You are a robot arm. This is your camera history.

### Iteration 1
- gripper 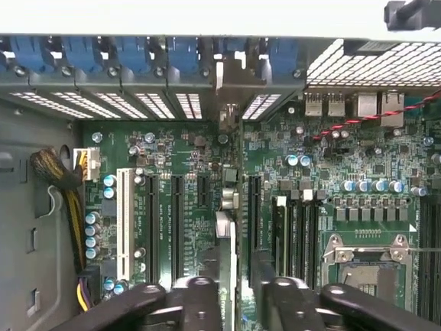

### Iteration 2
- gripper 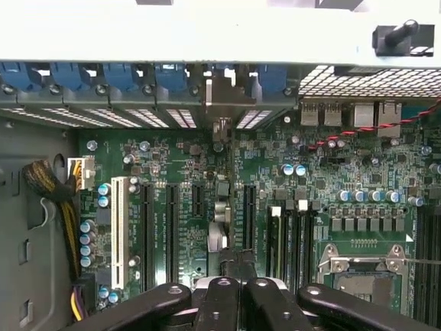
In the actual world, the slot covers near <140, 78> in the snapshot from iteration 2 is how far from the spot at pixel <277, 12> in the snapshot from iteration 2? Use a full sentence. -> The distance of the slot covers near <140, 78> in the snapshot from iteration 2 from the spot at pixel <277, 12> in the snapshot from iteration 2 is about 6.4 cm.
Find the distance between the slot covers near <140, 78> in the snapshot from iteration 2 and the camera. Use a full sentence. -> The camera sees the slot covers near <140, 78> in the snapshot from iteration 2 at a depth of 12.8 cm.
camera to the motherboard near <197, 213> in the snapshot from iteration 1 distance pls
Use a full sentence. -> The distance from the camera to the motherboard near <197, 213> in the snapshot from iteration 1 is 24.3 cm.
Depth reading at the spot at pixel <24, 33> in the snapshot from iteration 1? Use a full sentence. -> The spot at pixel <24, 33> in the snapshot from iteration 1 sits 9.2 cm from the camera.
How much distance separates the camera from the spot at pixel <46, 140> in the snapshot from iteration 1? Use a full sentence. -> The spot at pixel <46, 140> in the snapshot from iteration 1 lies at roughly 19.8 cm from the camera.
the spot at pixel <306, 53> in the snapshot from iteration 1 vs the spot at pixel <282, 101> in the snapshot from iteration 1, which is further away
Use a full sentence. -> Of the spot at pixel <306, 53> in the snapshot from iteration 1 and the spot at pixel <282, 101> in the snapshot from iteration 1, the more distant from the viewpoint is the spot at pixel <282, 101> in the snapshot from iteration 1.
